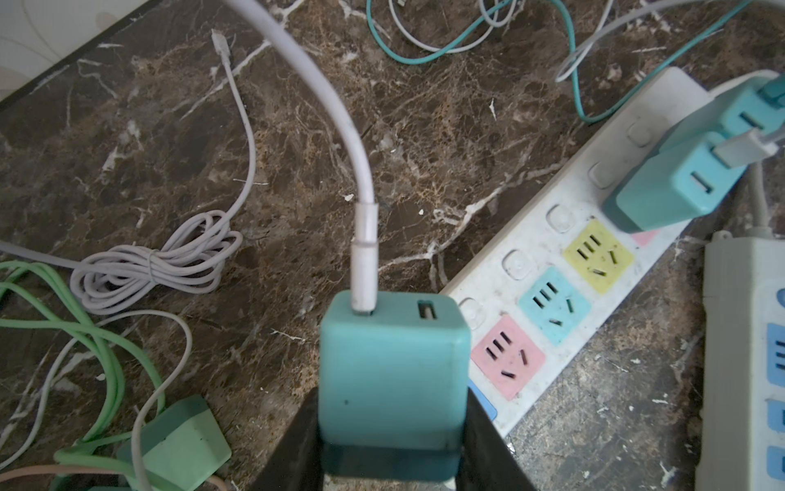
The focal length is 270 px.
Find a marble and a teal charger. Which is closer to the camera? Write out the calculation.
Marble: at (124, 154), depth ≈ 21.7 cm
Teal charger: at (393, 363), depth ≈ 7.0 cm
Compare the depths: 7.0 < 21.7
Closer: teal charger
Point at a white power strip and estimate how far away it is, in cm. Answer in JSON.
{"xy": [557, 270], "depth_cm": 17.2}
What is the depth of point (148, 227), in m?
0.208
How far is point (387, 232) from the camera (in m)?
0.207
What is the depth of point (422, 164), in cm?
21.6
